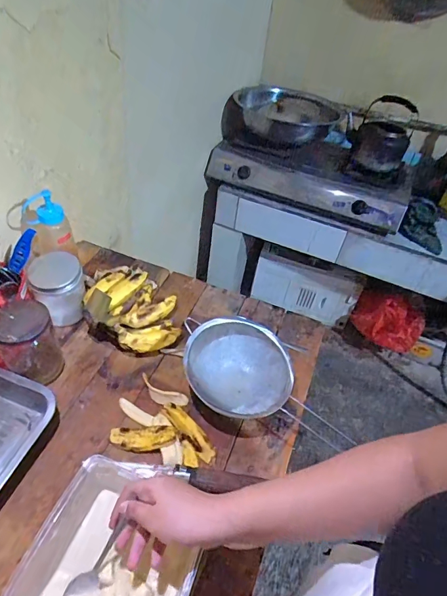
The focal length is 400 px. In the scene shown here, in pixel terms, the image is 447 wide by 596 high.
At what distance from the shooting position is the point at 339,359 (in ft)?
5.713

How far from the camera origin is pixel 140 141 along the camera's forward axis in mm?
1453

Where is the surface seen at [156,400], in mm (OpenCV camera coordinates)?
(-108, 165, 641)

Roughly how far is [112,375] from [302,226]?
971mm

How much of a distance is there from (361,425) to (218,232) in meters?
0.916

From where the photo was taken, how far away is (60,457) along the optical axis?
0.568m

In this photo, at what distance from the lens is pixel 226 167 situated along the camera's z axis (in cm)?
141.5

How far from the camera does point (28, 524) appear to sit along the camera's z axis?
50.8 cm

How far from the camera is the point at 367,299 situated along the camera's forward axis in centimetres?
164.1

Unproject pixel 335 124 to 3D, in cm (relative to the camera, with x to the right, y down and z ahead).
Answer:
(40.1, -62.6, 142.2)

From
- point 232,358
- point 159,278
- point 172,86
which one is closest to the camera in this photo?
point 232,358

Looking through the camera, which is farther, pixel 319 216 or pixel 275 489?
pixel 319 216

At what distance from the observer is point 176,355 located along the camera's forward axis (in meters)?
0.712

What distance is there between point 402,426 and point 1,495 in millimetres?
1416

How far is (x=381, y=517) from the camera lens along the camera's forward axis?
36.6 cm

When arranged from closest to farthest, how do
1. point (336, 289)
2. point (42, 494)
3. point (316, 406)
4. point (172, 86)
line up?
point (42, 494) < point (172, 86) < point (316, 406) < point (336, 289)

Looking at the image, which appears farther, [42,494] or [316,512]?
[42,494]

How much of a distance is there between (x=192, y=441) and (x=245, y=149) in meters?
1.095

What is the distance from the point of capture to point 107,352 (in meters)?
0.695

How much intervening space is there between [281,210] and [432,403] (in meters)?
0.977

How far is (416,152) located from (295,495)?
146.6 cm

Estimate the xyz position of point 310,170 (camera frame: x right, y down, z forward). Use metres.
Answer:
(0.303, -0.445, 1.375)

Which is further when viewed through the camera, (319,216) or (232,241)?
(232,241)
